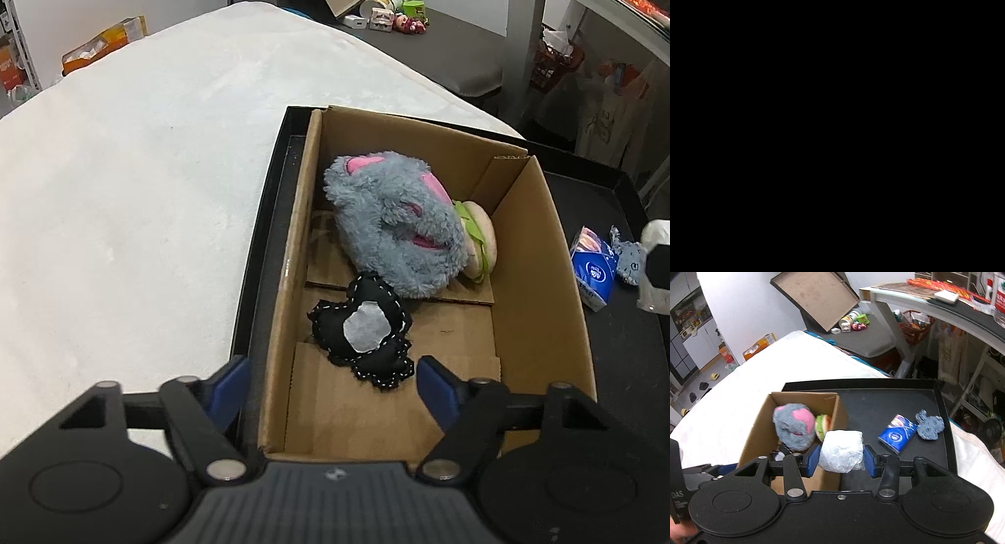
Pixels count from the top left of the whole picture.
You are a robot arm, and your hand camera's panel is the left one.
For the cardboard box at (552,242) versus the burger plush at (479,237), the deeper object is the burger plush.
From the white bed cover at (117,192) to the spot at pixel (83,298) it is 11.0 centimetres.
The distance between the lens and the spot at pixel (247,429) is 20.3 centimetres.
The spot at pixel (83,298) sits 23.7 centimetres from the camera.
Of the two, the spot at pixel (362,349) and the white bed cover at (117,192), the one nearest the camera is the spot at pixel (362,349).
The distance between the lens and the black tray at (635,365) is 24.7 centimetres.
